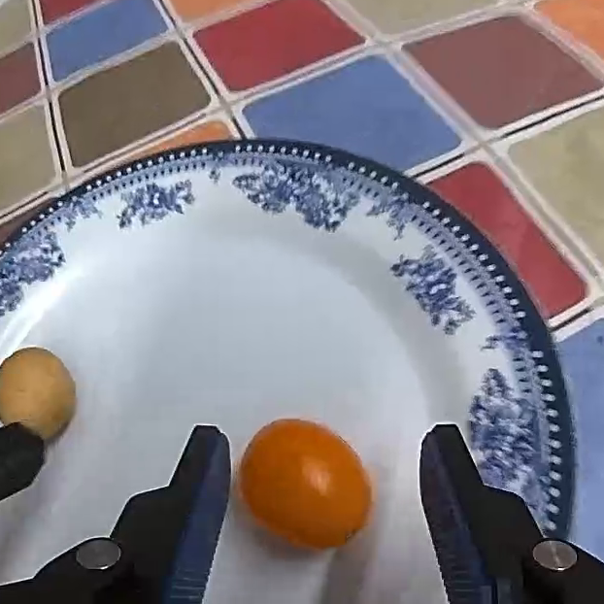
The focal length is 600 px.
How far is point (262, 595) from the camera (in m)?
0.143
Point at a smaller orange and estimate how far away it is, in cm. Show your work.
Position in the image: (302, 478)
Endpoints: (245, 453), (368, 515)
Size in the image = sqrt((368 - 245)^2 + (515 - 453)^2) = 138 px
Physical size: about 3.4 cm
Distance from the camera = focal length * physical size / size in the image = 600 * 3.4 / 138 = 14.8 cm
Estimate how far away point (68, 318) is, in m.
0.195
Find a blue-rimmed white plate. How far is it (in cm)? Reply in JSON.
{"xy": [231, 285], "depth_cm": 19.4}
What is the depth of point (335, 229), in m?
0.194
